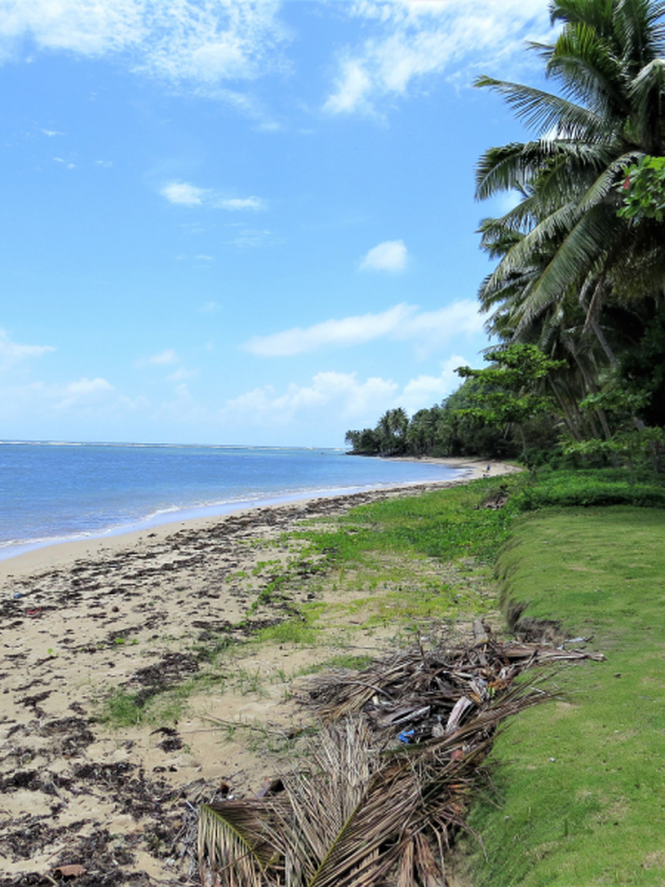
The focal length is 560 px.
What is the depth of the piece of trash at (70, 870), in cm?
333.4
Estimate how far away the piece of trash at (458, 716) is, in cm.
388.9
